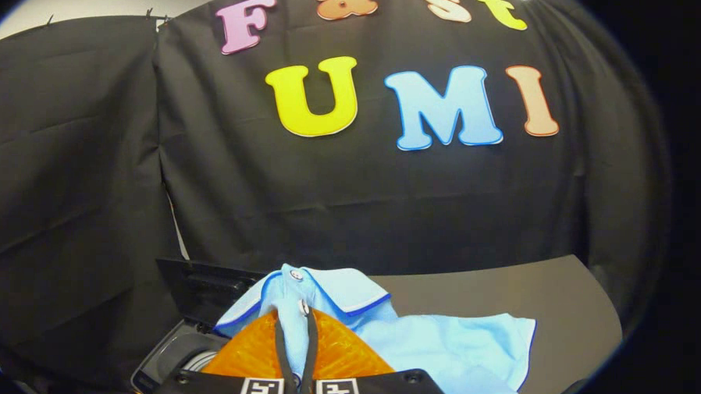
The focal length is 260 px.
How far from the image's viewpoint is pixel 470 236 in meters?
0.85

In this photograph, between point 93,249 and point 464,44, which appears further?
point 464,44

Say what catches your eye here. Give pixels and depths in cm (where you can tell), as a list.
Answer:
- dark tabletop (538,292)
- washing machine (183,355): 38.5 cm
- light blue shirt (444,355)

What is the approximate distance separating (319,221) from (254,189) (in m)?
0.27

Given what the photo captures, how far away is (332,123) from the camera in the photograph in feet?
2.75

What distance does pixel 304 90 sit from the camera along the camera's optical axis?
2.675 feet

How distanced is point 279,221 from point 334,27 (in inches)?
34.26

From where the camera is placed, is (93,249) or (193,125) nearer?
(93,249)

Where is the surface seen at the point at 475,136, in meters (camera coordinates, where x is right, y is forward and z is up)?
(0.425, 0.760, 0.232)

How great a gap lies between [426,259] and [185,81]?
4.039 ft

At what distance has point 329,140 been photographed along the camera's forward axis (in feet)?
2.80

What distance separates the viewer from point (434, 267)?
905 millimetres

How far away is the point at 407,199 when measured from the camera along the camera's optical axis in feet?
2.82

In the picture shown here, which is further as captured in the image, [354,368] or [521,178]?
[521,178]

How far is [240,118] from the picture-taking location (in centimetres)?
83.0

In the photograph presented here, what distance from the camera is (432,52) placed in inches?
27.95

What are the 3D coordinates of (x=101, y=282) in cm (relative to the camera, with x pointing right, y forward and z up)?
(-82.0, 49.8, -32.6)

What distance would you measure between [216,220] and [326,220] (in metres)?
0.43
